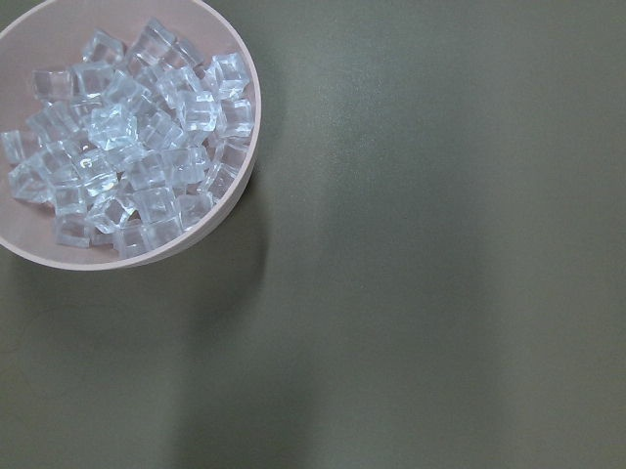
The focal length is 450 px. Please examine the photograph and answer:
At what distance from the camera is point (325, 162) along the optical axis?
1.234 ft

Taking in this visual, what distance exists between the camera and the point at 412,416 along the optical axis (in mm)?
329

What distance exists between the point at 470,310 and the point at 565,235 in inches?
3.82

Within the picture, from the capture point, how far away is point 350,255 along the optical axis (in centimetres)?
35.8

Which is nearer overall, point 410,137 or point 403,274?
point 403,274

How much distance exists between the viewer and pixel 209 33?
0.319 m

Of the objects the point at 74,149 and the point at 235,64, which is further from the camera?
the point at 74,149

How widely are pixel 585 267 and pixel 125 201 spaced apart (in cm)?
34.7

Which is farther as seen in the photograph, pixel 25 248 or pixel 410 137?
pixel 410 137

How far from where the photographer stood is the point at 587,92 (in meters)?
0.382

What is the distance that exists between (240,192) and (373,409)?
0.604ft

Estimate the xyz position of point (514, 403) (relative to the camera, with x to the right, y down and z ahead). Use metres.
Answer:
(0.145, 0.124, 0.329)

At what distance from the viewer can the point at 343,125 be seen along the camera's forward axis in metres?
0.383

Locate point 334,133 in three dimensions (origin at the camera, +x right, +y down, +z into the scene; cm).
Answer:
(1.7, -8.4, 38.2)

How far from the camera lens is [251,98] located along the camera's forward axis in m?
0.301

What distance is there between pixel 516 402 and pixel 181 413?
0.246m

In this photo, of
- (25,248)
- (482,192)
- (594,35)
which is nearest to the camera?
(25,248)

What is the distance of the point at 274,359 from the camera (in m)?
0.342

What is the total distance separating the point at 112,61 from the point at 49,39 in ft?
0.142

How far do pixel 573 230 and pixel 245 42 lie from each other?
0.319 m

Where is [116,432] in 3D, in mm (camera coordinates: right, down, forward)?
(-146, 148, 334)

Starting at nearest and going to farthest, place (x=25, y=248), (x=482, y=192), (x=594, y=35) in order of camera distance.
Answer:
(x=25, y=248) → (x=482, y=192) → (x=594, y=35)

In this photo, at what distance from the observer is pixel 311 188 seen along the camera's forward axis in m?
0.372
